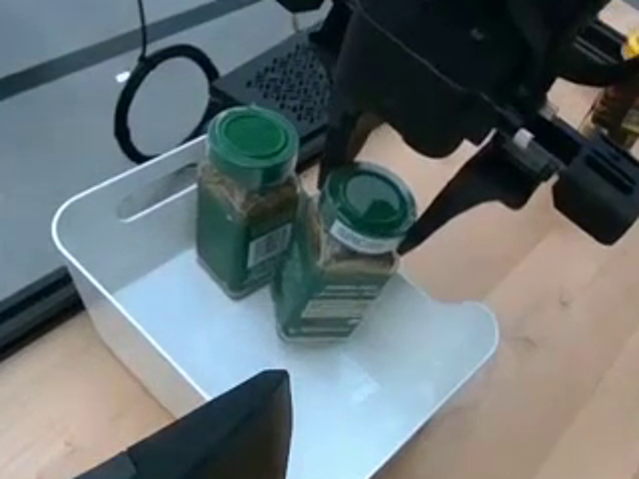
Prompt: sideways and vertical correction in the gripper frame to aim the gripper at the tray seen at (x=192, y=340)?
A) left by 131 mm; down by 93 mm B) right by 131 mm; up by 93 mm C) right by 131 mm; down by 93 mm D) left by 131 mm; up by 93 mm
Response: A

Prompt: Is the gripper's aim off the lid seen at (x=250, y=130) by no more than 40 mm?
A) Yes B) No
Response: B

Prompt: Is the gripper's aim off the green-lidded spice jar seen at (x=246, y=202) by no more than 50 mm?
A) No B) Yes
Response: A

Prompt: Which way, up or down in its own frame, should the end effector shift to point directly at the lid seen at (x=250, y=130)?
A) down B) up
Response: B

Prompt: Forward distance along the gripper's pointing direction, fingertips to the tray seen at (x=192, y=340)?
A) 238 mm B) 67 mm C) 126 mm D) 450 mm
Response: A

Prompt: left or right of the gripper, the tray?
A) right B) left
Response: B

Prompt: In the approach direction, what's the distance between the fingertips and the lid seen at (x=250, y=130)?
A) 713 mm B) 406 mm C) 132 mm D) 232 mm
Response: D

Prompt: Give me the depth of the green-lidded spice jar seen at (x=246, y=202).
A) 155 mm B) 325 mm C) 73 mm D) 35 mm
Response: B

